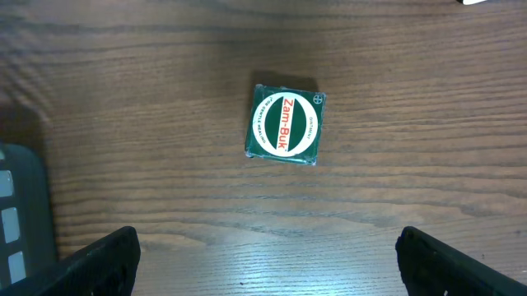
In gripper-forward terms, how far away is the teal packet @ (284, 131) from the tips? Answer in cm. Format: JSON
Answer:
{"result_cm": 14.2}
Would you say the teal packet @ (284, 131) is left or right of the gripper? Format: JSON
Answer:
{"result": "right"}
